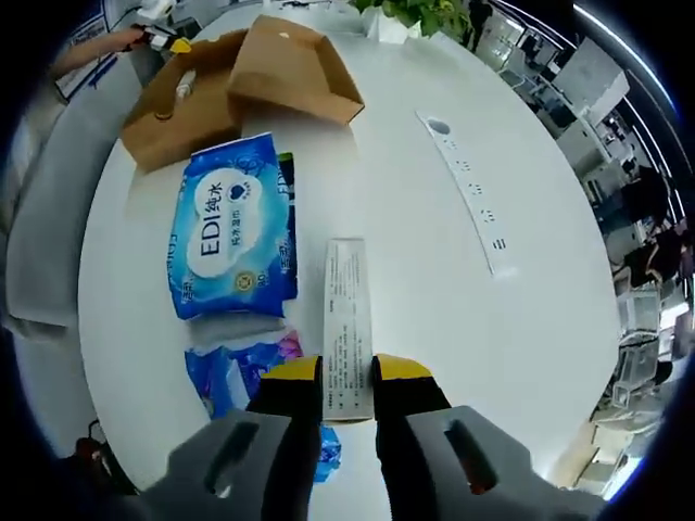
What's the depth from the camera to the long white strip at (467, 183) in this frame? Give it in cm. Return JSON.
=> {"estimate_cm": 27.7}
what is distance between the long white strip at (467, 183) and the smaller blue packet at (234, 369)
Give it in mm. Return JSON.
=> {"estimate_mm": 336}
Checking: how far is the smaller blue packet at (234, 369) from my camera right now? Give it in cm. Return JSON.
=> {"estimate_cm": 12.3}
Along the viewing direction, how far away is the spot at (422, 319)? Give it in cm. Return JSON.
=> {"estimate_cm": 20.9}
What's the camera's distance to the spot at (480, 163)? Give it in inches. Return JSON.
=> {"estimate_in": 11.8}
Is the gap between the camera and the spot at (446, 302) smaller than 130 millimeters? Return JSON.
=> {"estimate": false}
